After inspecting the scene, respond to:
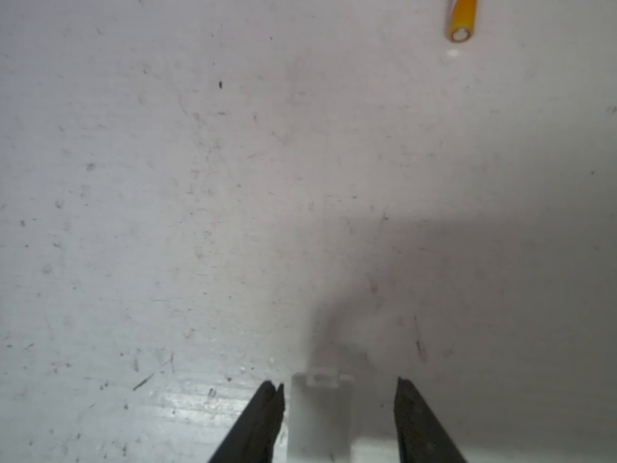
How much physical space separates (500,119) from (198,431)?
7.07 inches

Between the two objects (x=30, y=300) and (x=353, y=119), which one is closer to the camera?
(x=353, y=119)

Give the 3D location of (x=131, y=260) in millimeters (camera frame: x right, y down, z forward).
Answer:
(-78, 12, 135)

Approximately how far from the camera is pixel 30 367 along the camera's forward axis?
14.1 cm

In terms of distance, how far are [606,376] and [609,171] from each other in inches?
3.04

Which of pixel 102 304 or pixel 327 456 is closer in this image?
pixel 327 456

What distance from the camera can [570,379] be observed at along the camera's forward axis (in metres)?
0.100

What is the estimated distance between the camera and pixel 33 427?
139 millimetres

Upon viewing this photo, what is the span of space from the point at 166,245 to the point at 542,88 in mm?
175

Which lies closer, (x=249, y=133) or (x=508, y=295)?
(x=508, y=295)

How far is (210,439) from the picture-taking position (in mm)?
124

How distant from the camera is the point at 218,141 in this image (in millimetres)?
132

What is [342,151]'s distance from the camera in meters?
0.122

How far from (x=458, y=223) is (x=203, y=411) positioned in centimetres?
13.2

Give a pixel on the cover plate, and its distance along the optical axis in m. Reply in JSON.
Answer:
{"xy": [318, 421], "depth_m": 0.117}

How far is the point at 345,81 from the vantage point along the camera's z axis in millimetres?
124

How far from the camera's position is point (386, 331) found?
11.4 cm

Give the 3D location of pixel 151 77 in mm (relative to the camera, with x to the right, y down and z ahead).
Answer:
(-73, -67, 141)
